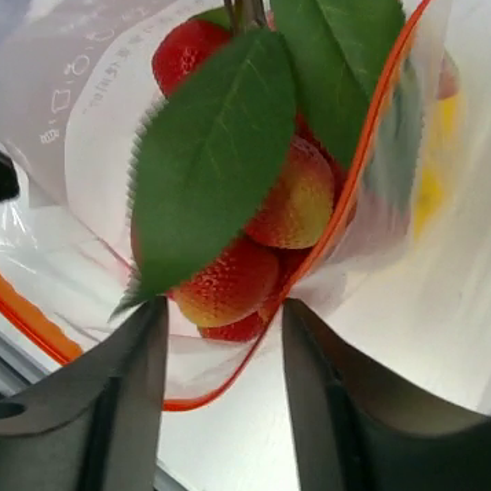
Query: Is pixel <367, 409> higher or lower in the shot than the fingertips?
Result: lower
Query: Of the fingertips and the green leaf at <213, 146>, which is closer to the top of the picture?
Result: the green leaf at <213, 146>
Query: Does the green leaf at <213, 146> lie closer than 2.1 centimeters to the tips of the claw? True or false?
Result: false
